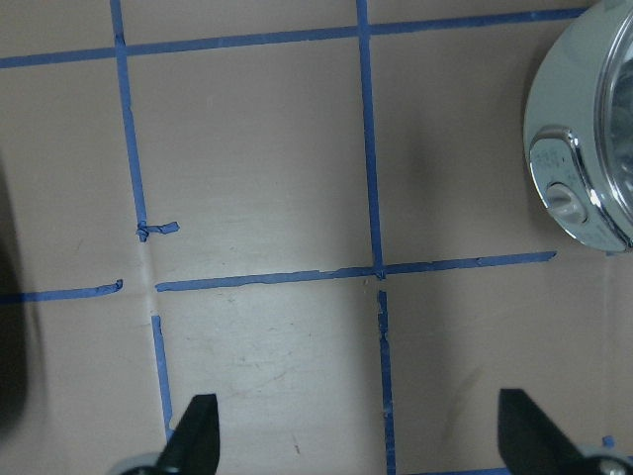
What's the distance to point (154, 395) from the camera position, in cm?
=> 49.5
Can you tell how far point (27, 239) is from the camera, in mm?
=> 472
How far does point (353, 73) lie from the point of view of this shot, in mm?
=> 449
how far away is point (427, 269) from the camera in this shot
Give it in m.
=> 0.475
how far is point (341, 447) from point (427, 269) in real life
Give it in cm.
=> 21.8
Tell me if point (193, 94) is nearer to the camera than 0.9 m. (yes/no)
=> Yes.
